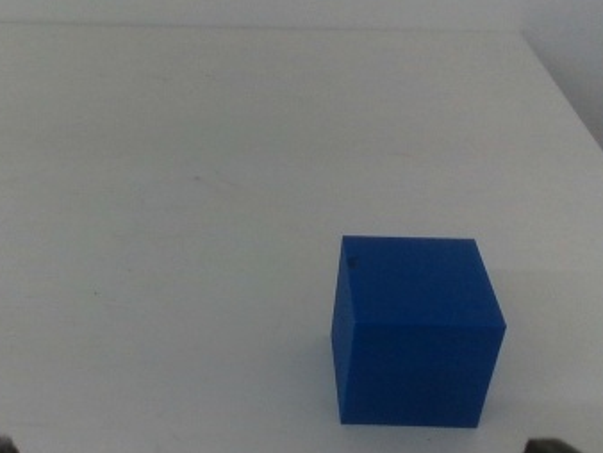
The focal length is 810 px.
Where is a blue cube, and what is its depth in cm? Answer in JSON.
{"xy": [418, 329], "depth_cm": 27.2}
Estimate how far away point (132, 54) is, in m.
0.565
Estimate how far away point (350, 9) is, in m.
0.601
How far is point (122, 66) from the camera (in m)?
0.549
